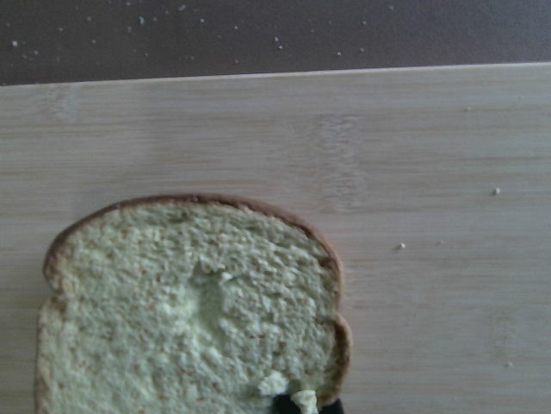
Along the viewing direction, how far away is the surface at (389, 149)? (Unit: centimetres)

15.2 cm or so.

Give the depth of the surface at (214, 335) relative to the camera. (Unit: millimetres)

Approximately 139 mm.

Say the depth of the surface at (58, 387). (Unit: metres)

Approximately 0.140 m.

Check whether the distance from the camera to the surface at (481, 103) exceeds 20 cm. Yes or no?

No.

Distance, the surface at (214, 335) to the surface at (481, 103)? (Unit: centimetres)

My estimate is 13.0 cm.

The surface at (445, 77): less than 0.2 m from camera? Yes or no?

Yes.

